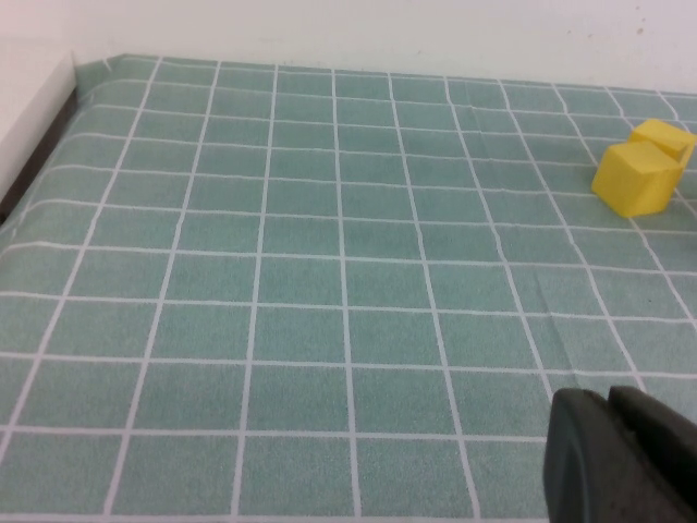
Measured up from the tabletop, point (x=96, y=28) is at 1.8cm.
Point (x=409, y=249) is 0.0cm above the tabletop.
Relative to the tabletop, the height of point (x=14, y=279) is 0.0cm.
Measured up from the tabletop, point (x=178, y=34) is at 1.8cm.
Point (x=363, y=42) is 2.3cm above the tabletop.
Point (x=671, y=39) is 4.5cm above the tabletop.
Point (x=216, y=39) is 1.6cm above the tabletop.
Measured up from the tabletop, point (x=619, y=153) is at 3.5cm.
